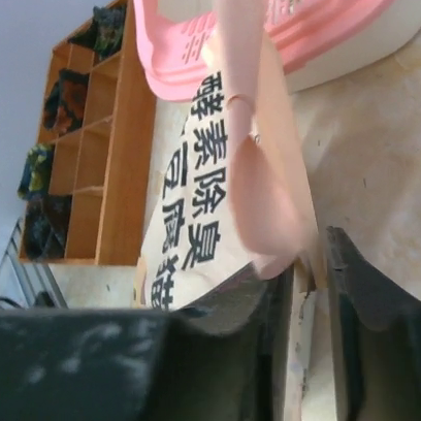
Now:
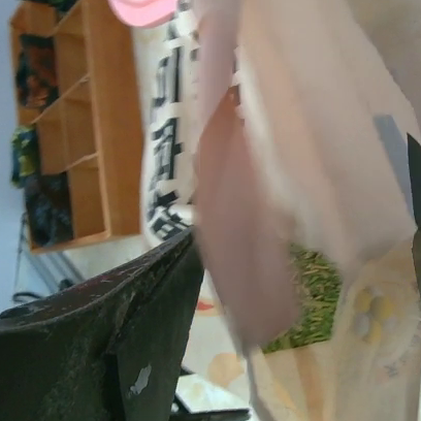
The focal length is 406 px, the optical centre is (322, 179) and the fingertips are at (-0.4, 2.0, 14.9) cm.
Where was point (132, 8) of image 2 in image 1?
[161, 84]
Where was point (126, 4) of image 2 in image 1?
[156, 80]
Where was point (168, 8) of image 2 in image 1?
[190, 94]
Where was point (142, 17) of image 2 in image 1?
[168, 93]
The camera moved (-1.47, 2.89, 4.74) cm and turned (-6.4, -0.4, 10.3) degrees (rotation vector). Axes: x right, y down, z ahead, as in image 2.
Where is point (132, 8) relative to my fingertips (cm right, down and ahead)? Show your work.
In image 1: (161, 84)
Lens distortion: small
Corrected for the turn = (161, 84) rotated by (6.4, 0.4, -10.3) degrees = (141, 67)
Disparity in y = 67 - 8 = 59 px
Pixels from centre = 67 - 179 = -112 px
Depth = (focal length * move down - pixels from centre * move ahead) / disparity = (406 * 2.89 - (-112) * 4.74) / 59 = (1173.34 - (-530.88)) / 59 = 1704.22 / 59 = 28.9 cm
Right of the camera ≈ -13.7 cm
Down from the camera ≈ -12.3 cm
From the fingertips = (right, down, depth) - fingertips = (-13.7, -12.3, 28.9) - (-0.4, 2.0, 14.9) = (-13.3, -14.3, 14.0) cm
Is that point where the fingertips would close? no
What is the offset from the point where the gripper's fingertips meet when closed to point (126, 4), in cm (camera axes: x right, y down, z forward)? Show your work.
In image 1: (156, 80)
Lens distortion: small
Corrected for the turn = (156, 80) rotated by (6.4, 0.4, -10.3) degrees = (135, 63)
Disparity in y = 63 - 4 = 59 px
Pixels from centre = 63 - 179 = -116 px
Depth = (focal length * move down - pixels from centre * move ahead) / disparity = (406 * 2.89 - (-116) * 4.74) / 59 = (1173.34 - (-549.84)) / 59 = 1723.18 / 59 = 29.2 cm
Right of the camera ≈ -14.3 cm
Down from the camera ≈ -12.8 cm
From the fingertips = (right, down, depth) - fingertips = (-14.3, -12.8, 29.2) - (-0.4, 2.0, 14.9) = (-13.9, -14.8, 14.3) cm
Is that point where the fingertips would close? no
